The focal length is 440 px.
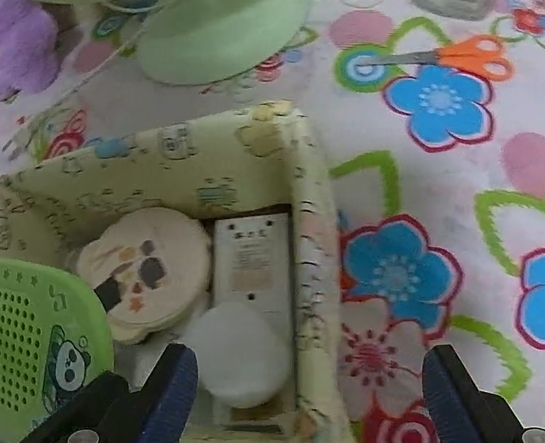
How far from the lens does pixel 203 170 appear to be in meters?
0.233

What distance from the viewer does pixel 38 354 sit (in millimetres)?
142

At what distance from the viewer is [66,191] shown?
24.4 cm

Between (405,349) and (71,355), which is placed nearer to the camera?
(71,355)

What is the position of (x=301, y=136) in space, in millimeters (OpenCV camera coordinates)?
(13, -38, 194)

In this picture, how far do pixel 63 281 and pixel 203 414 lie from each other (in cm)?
12.6

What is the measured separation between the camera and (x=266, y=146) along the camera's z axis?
0.718ft

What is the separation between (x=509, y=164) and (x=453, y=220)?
63mm

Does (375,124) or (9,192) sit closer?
(9,192)

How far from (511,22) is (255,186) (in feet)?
0.955

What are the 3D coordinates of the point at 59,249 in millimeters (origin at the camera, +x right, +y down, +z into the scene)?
(-150, 18, 281)

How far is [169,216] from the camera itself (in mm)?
255

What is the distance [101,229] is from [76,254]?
0.089ft

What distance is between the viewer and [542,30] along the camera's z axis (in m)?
0.316

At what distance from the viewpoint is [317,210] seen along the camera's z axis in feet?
0.594

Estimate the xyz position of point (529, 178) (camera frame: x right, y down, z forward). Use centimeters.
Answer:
(17.4, -3.2, 26.1)

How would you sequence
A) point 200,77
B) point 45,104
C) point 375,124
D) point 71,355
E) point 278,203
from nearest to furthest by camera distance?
1. point 71,355
2. point 278,203
3. point 375,124
4. point 200,77
5. point 45,104

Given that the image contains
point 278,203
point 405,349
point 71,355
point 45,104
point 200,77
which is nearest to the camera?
point 71,355

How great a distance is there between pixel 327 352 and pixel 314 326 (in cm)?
1.1

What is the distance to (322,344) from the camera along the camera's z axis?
0.503 feet

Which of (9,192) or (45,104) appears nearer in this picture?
(9,192)

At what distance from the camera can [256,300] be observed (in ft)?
0.788

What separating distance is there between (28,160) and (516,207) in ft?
1.426
